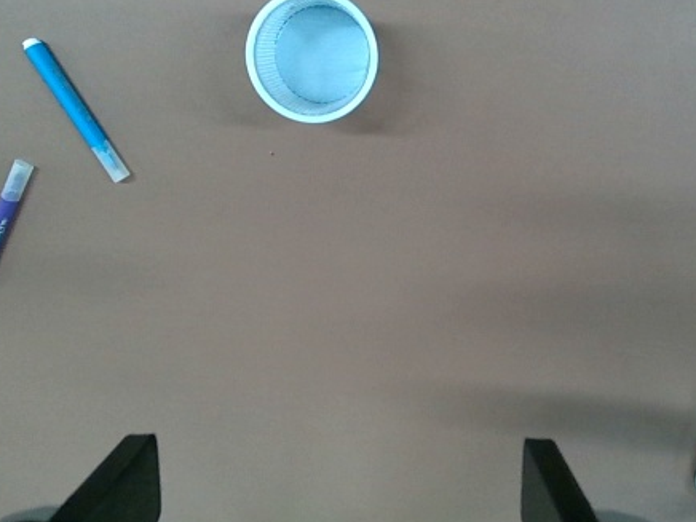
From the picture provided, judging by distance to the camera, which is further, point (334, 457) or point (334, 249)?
point (334, 457)

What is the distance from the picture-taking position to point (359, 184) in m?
0.545

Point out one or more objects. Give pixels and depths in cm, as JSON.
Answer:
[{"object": "blue cup", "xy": [313, 56], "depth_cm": 50.7}]

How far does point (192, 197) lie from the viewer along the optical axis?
21.94 inches

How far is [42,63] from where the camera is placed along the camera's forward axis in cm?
51.4

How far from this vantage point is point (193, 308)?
59.4 cm

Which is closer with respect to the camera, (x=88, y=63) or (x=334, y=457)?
(x=88, y=63)

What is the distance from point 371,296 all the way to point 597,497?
329 mm

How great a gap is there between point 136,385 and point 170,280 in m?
0.119

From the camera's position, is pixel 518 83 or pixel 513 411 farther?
pixel 513 411

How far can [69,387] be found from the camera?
2.064ft

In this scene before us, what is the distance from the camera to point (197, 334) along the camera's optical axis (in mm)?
602

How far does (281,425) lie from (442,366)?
0.566ft

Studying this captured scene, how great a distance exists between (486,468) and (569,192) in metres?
0.297

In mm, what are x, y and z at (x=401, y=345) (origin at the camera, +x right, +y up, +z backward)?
(52, -81, -595)

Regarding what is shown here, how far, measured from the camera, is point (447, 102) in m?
0.517

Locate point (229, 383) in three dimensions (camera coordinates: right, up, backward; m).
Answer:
(-0.115, -0.119, -0.619)

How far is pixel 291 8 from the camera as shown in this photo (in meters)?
0.454
